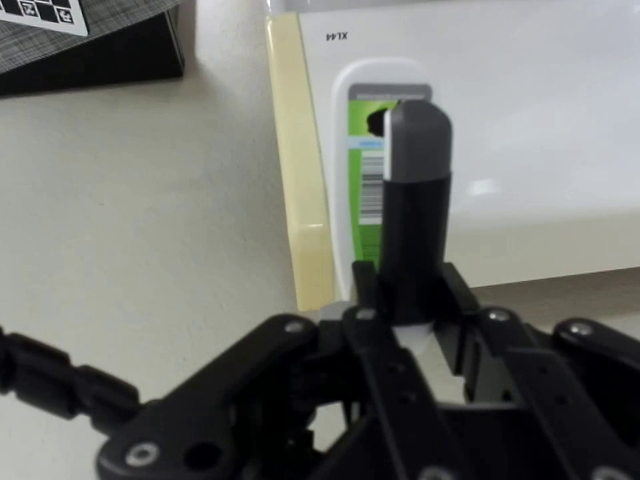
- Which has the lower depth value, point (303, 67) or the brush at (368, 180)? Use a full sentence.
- Of point (303, 67) and the brush at (368, 180), nearest the camera position is the brush at (368, 180).
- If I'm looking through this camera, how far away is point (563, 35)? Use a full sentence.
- Point (563, 35) has a depth from the camera of 11.7 inches.
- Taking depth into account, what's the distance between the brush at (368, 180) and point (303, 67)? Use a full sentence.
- The vector from the brush at (368, 180) to point (303, 67) has a length of 5.5 inches.
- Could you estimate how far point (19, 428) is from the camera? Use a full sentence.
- Point (19, 428) lies at roughly 16.6 inches from the camera.
